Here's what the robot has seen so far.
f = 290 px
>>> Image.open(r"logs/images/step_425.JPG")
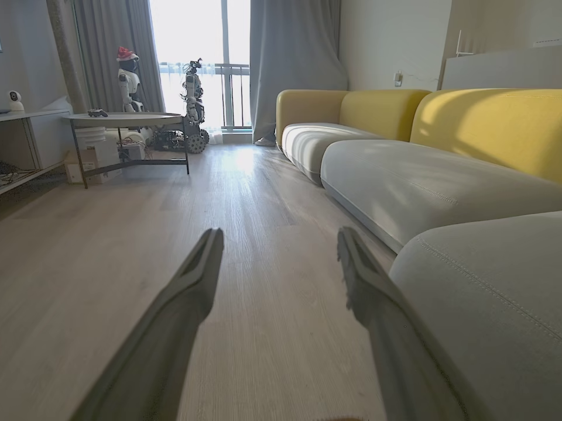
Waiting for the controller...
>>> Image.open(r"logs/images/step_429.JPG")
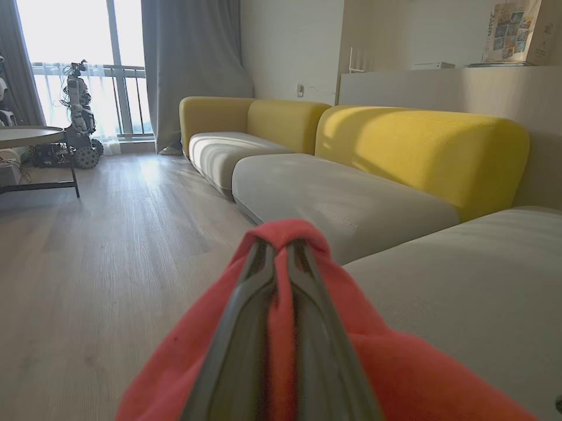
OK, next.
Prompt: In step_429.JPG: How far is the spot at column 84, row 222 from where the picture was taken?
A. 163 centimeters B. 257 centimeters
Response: A. 163 centimeters

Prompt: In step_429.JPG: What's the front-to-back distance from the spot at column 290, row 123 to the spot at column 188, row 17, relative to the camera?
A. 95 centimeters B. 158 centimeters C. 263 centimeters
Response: A. 95 centimeters

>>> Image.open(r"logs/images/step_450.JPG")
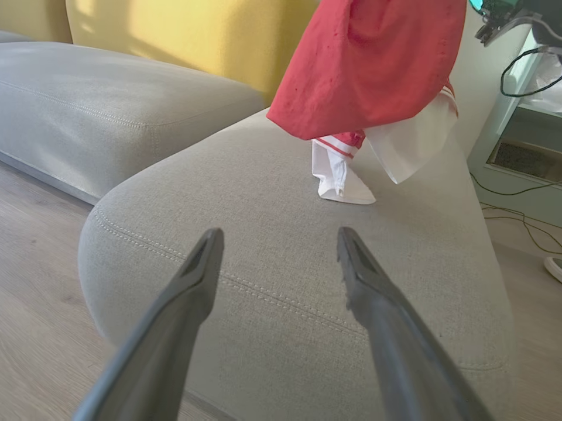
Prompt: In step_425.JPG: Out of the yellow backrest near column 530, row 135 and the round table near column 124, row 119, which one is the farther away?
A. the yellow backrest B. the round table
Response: B. the round table

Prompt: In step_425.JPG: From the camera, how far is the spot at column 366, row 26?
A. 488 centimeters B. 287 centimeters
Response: B. 287 centimeters

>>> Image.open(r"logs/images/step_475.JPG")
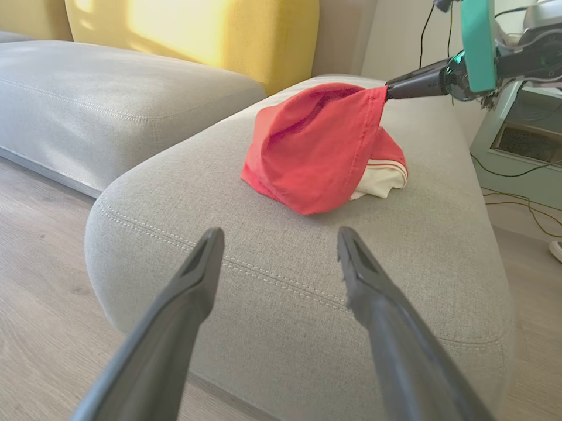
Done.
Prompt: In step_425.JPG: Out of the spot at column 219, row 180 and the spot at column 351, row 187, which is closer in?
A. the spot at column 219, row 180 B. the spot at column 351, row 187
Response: B. the spot at column 351, row 187

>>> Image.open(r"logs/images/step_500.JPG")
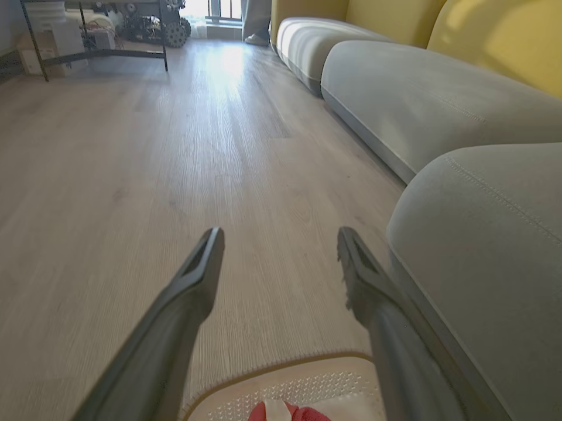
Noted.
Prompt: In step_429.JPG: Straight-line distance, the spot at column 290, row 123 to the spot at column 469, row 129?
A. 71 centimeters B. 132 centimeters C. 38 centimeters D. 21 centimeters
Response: B. 132 centimeters

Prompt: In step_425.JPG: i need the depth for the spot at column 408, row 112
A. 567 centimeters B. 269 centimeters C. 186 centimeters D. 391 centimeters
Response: C. 186 centimeters

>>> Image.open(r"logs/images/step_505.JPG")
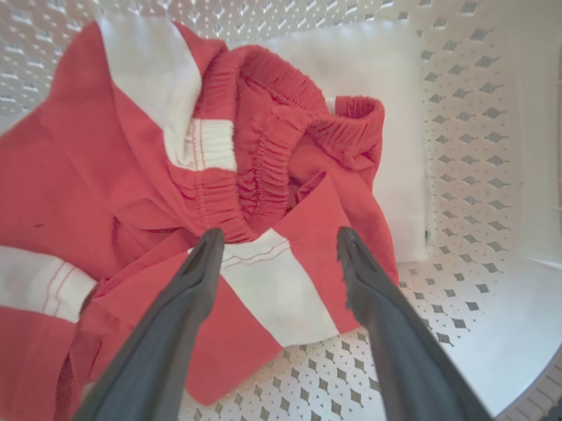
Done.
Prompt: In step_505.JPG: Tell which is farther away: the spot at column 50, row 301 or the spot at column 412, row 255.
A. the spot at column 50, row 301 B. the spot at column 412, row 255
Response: B. the spot at column 412, row 255

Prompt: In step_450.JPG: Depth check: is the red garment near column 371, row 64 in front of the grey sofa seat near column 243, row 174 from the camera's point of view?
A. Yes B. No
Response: A. Yes

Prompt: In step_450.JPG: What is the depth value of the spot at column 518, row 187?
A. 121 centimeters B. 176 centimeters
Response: A. 121 centimeters

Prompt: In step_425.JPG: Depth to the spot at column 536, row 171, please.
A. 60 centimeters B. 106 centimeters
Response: B. 106 centimeters

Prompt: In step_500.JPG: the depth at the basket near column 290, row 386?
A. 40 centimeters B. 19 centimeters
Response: A. 40 centimeters

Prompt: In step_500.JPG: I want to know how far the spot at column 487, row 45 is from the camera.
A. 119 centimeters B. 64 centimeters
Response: A. 119 centimeters

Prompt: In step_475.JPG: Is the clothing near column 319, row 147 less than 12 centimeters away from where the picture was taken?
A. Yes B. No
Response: B. No

